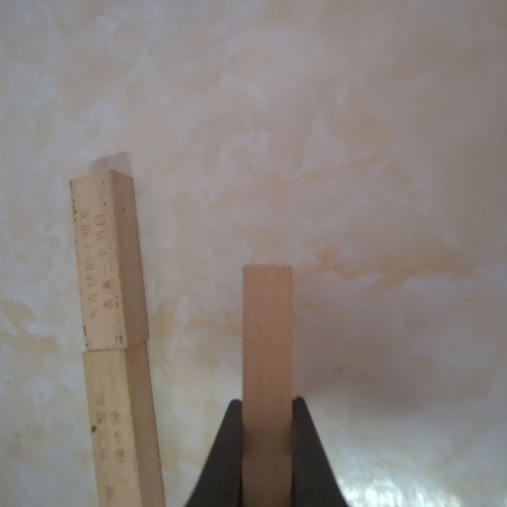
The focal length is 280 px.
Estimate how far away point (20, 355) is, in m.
0.166
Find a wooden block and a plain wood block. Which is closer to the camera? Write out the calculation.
Wooden block: pixel (270, 481), depth: about 7.3 cm
Plain wood block: pixel (104, 206), depth: about 13.0 cm
Compare the depths: 7.3 < 13.0
Closer: wooden block
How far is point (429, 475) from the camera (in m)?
0.104
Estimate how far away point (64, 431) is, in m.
0.156
